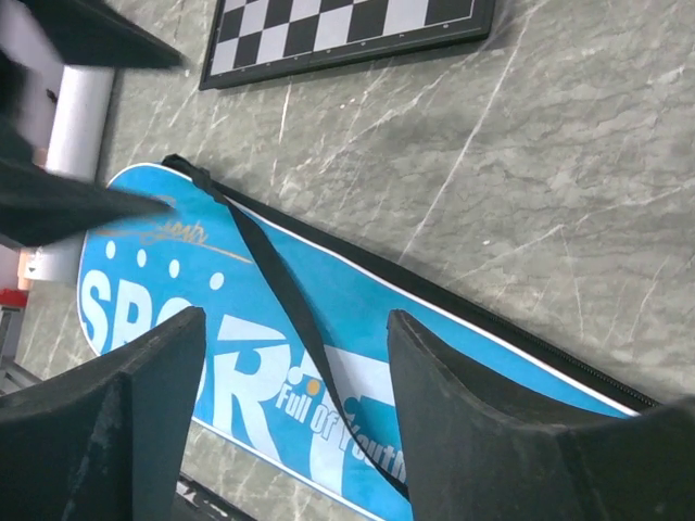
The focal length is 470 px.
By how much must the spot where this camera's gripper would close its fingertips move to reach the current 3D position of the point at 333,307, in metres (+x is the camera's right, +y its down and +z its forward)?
(0.006, 0.017, 0.202)

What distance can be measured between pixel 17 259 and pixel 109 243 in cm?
34.5

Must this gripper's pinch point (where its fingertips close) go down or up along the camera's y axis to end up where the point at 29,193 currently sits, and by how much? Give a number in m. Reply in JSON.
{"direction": "up", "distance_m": 0.047}

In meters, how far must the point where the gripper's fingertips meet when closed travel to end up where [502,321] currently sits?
0.183

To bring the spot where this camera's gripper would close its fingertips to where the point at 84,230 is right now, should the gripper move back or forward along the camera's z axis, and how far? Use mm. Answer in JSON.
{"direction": "forward", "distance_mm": 100}

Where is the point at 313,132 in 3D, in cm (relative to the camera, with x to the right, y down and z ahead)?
(-3.2, -11.6, 42.5)

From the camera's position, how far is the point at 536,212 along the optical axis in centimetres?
30.7

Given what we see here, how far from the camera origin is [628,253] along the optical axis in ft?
0.905

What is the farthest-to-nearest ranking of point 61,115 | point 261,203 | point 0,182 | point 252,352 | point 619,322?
point 61,115 > point 261,203 > point 252,352 > point 619,322 > point 0,182

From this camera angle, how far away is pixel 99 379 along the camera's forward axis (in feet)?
0.273

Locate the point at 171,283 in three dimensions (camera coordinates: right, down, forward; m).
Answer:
(-0.173, 0.023, 0.449)

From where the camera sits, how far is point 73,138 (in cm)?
61.4

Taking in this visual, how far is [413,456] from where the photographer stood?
0.371 ft

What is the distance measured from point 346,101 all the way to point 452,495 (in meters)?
0.373

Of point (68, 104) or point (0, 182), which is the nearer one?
point (0, 182)

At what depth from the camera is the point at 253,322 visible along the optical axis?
1.253 feet

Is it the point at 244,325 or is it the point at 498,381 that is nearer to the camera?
the point at 498,381

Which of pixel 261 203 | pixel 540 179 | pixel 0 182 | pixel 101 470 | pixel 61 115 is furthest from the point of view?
pixel 61 115

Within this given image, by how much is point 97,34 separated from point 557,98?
0.918ft

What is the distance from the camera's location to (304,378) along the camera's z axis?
1.134 feet

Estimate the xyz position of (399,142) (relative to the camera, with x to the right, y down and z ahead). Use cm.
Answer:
(4.0, -9.2, 37.2)

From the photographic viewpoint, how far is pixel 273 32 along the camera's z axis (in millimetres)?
448

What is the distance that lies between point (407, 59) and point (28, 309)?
2.270 ft

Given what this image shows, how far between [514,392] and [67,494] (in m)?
0.073

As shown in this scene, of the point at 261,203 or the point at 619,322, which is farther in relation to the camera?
the point at 261,203

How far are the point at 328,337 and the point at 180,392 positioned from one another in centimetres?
22.9

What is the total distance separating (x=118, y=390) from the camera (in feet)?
0.268
